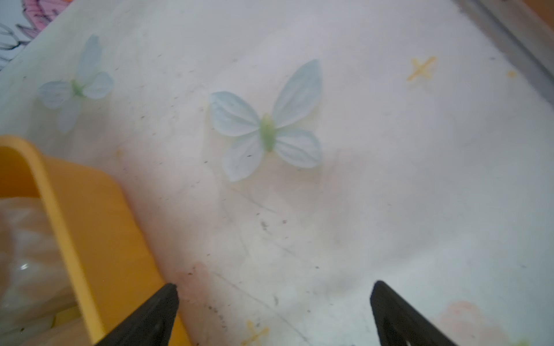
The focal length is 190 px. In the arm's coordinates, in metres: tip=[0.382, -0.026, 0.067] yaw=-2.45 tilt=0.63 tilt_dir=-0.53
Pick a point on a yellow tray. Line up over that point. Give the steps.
Yellow tray: pixel (114, 275)
Going straight down, the gripper lands at: (291, 258)
Offset right in the image: about -0.112 m
Offset up in the image: about -0.005 m
Image right, in the arm's axes = (cos(yaw), sin(yaw)) = (cos(-2.45), sin(-2.45)) = (-0.770, -0.638)
Image up, in the arm's axes = (-sin(yaw), cos(yaw)) = (0.638, -0.770)
Move = offset right * image right + offset up * image up = -0.112 * (-0.770, -0.638) + (-0.005) * (0.638, -0.770) = (0.083, 0.075) m
Target = tip + move = (0.382, -0.026) + (0.083, 0.075) = (0.465, 0.049) m
Distance to move = sqrt(0.083^2 + 0.075^2) = 0.112 m
Lined up before the move (within 0.02 m)? 0.112 >= 0.02, so no
